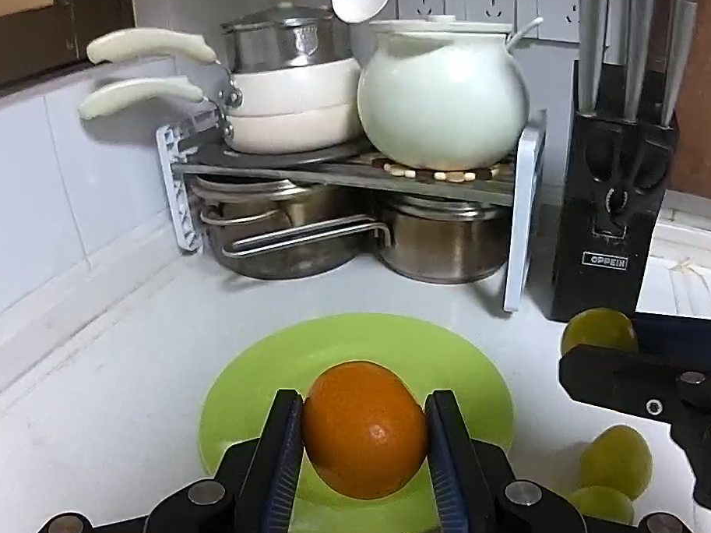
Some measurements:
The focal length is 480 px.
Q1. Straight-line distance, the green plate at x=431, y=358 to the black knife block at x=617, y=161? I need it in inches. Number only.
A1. 8.5

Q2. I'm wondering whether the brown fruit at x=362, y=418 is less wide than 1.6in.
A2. Yep

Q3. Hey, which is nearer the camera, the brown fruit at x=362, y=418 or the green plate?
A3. brown fruit

